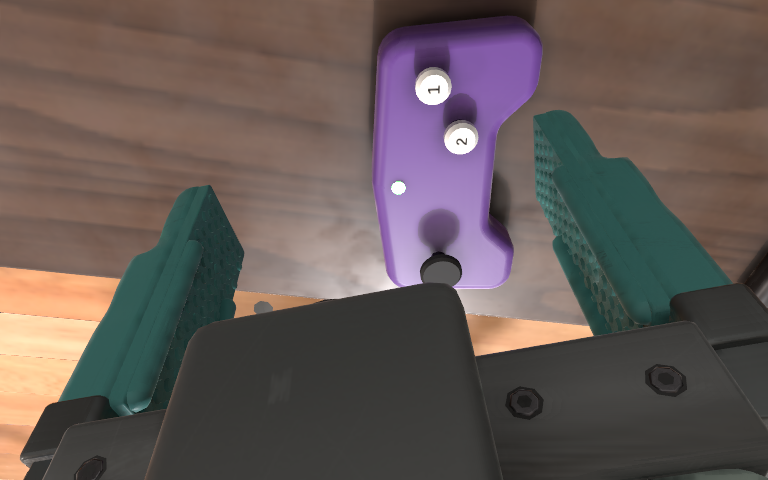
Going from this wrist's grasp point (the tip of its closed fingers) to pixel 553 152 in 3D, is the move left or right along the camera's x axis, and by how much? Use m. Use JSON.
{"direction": "right", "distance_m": 0.045}

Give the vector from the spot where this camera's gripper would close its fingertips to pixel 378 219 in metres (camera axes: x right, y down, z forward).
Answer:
(-0.001, 0.006, 0.092)

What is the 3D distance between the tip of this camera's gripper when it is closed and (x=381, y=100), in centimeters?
6.8

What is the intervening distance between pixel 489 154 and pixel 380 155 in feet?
0.157

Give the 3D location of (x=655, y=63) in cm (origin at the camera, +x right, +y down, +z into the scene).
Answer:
(12.0, -7.8, 22.8)

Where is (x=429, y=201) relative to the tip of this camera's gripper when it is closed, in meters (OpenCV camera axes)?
(0.023, -0.002, 0.081)

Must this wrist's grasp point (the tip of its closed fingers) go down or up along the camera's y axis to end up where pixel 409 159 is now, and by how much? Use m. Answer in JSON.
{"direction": "up", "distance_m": 0.020}

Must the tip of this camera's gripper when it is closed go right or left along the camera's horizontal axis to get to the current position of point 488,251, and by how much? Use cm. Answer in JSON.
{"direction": "right", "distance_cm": 5.4}

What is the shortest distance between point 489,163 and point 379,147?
5.0 cm

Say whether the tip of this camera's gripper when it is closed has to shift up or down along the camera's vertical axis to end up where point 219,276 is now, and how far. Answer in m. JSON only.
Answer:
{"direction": "down", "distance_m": 0.026}

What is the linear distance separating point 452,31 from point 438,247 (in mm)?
101

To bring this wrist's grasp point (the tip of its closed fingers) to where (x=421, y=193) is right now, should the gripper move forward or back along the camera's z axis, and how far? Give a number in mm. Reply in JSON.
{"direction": "forward", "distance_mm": 78}

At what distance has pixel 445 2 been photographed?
21.1 centimetres

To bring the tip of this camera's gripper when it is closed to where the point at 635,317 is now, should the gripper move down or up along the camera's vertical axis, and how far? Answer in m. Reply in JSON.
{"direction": "down", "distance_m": 0.029}

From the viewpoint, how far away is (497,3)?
21.2cm

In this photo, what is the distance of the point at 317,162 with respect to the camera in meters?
0.252

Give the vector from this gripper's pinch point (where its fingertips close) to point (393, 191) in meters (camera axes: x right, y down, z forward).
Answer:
(0.006, -0.006, 0.075)

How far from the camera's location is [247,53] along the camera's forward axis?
220mm

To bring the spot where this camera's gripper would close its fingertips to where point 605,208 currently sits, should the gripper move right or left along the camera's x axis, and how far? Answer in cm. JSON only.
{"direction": "right", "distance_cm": 4.8}

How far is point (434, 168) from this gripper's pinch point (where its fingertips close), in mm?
77
